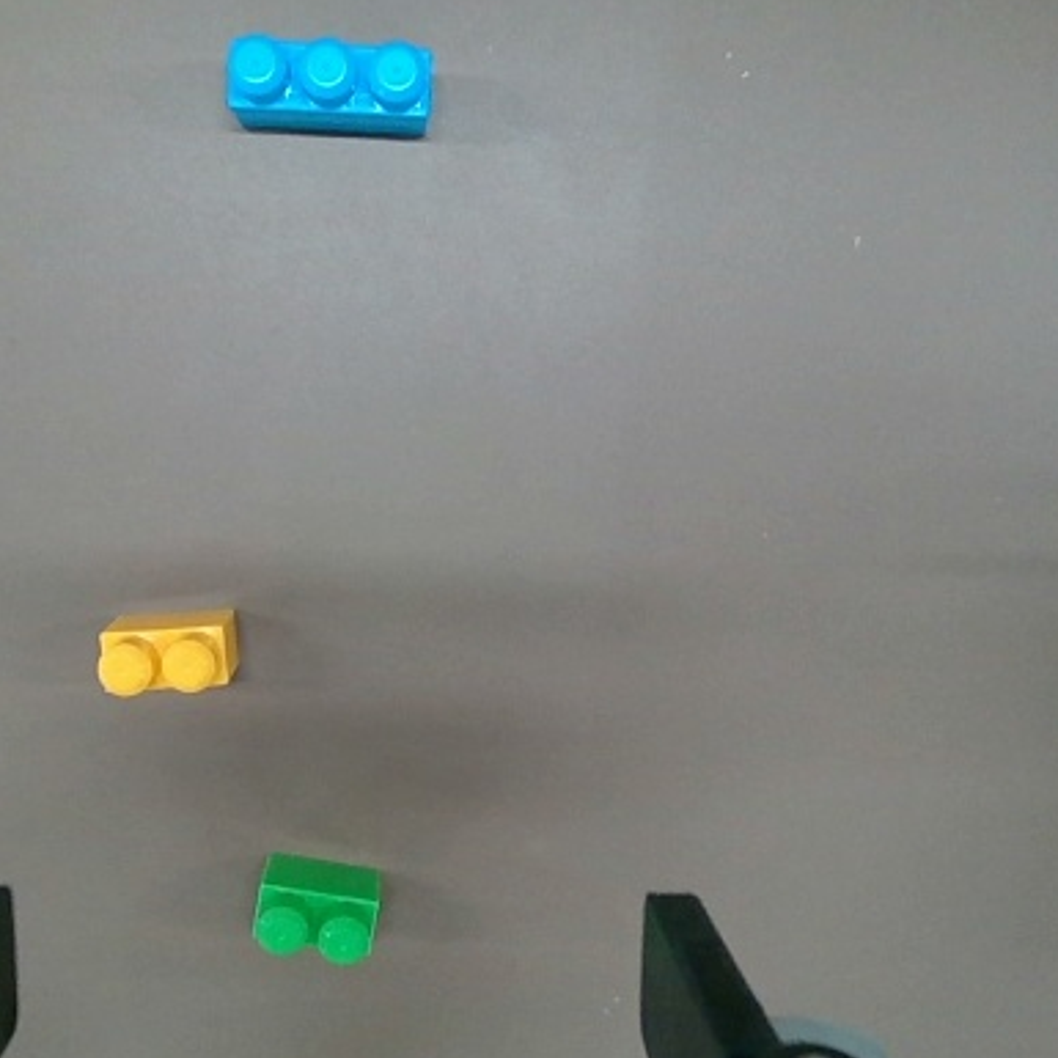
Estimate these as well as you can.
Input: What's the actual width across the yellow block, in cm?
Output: 3.6 centimeters
